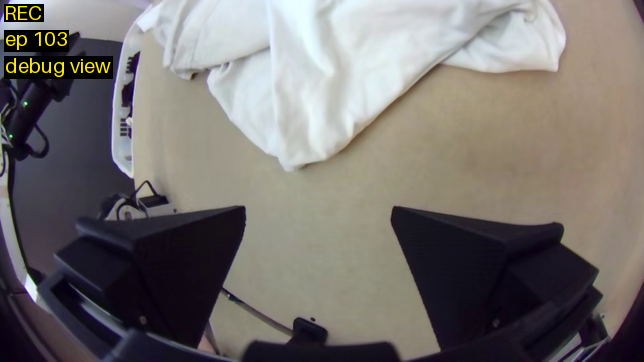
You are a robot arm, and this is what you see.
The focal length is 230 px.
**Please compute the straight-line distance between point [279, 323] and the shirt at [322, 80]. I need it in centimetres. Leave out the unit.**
31

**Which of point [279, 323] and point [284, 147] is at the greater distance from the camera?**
point [279, 323]

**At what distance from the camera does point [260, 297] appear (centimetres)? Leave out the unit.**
26

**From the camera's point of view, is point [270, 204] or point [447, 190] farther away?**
point [270, 204]

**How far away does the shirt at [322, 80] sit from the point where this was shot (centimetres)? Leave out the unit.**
16

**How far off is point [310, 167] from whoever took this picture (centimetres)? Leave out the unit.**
21

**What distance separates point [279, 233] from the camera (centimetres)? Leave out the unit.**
23

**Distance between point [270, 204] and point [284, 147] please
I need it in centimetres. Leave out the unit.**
9

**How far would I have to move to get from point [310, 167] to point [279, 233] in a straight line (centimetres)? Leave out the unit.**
8

